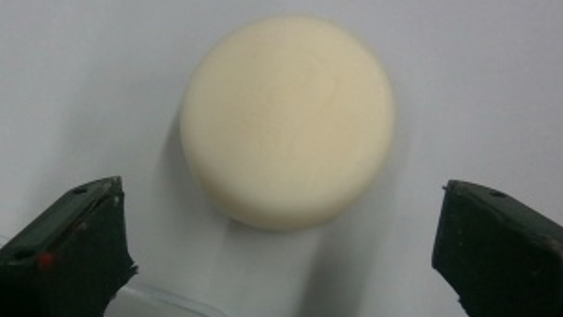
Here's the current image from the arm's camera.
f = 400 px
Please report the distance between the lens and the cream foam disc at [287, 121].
11.4cm.
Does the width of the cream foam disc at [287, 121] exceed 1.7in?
Yes.
